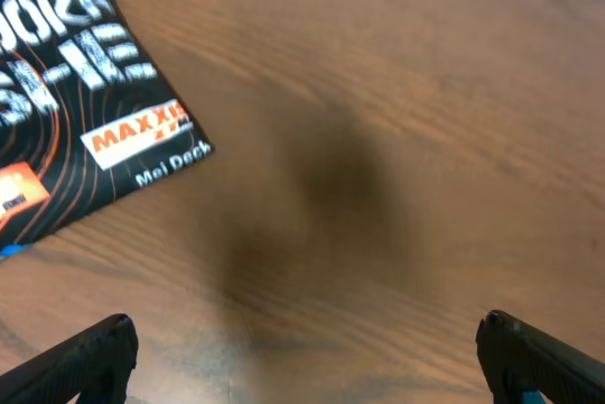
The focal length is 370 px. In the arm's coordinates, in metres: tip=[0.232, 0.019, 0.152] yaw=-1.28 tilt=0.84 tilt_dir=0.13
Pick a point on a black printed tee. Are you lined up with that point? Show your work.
Black printed tee: at (38, 102)
Going straight down, the gripper lands at: (264, 337)
Error right in the picture ≈ -0.162 m
Error up in the picture ≈ 0.148 m
Picture right, in the arm's axes = (cos(yaw), sin(yaw)) = (cos(-1.28), sin(-1.28)) = (0.287, -0.958)
Picture up, in the arm's axes = (-sin(yaw), cos(yaw)) = (0.958, 0.287)
Move = error right × picture right + error up × picture up = -0.162 × (0.287, -0.958) + 0.148 × (0.958, 0.287) = (0.095, 0.198) m
Goal = tip + move = (0.232, 0.019) + (0.095, 0.198) = (0.327, 0.217) m
Distance to move = √(0.095² + 0.198²) = 0.220 m
Lined up (within 0.02 m)? 0.220 ≥ 0.02, so no
